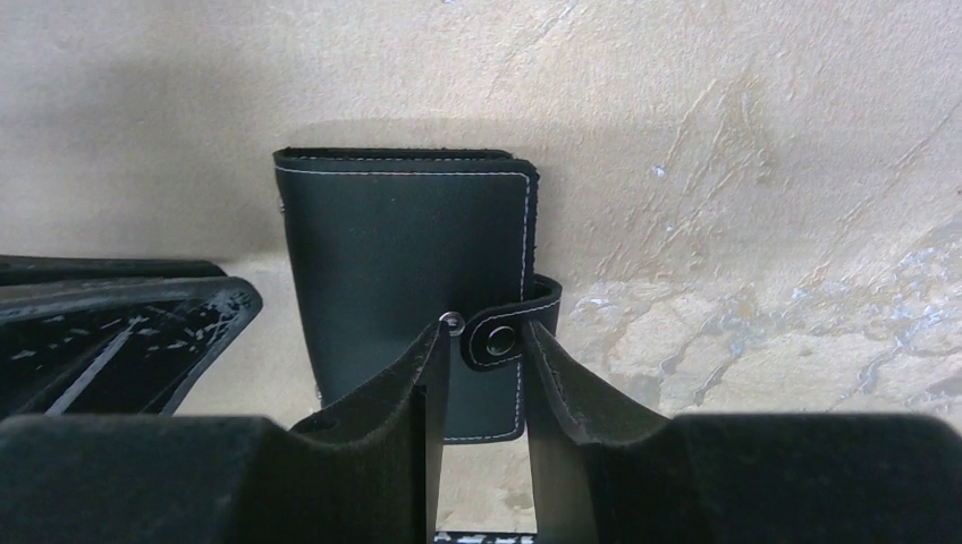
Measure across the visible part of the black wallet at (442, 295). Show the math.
Actual size ≈ 8.5 cm
Endpoints: (297, 295), (559, 295)
Size in the image = 559 − 297 = 262 px
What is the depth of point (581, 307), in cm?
17.6
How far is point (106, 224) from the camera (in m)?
0.166
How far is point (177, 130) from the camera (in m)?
0.151
